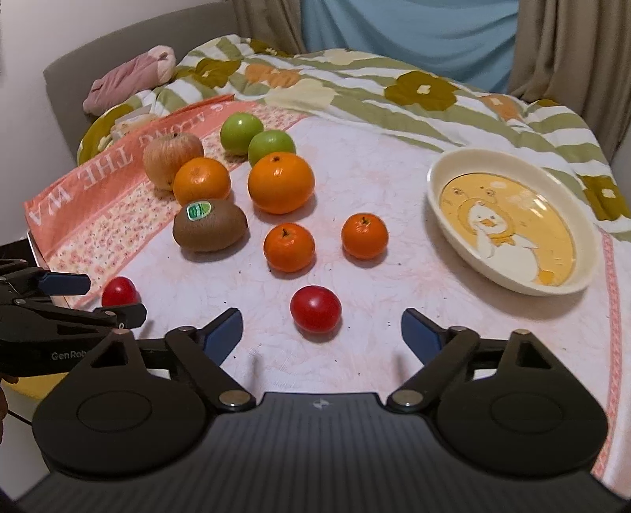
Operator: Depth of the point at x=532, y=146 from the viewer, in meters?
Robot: 0.641
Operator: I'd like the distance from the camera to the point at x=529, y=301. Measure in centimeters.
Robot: 19.8
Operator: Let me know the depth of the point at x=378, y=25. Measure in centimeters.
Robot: 119.0
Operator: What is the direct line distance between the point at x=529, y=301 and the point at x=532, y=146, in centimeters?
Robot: 69.5
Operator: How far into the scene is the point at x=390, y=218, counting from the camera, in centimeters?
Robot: 26.6
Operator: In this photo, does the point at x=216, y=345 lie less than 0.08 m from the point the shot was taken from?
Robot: no
